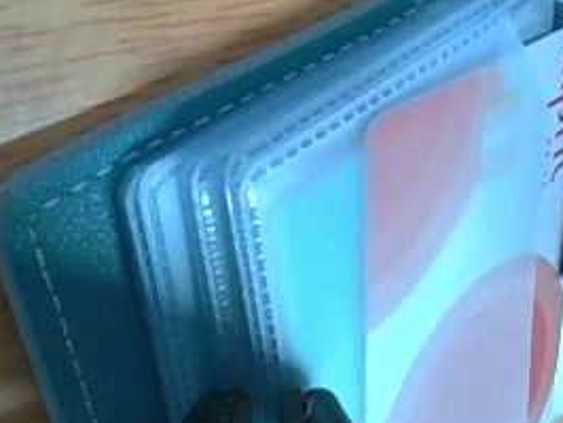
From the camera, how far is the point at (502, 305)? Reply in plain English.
I'd estimate 12.4 cm.
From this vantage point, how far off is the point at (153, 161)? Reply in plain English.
Somewhere near 7.8 cm.
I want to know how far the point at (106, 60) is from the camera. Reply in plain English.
7.7 cm.
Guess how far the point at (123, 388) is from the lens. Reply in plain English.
Looks like 8.8 cm.
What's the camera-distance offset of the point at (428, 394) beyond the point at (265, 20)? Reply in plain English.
2.7 cm more distance.
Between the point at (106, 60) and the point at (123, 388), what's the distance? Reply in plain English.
I'd say 3.4 cm.
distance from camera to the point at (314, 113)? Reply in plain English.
Approximately 8.5 cm.
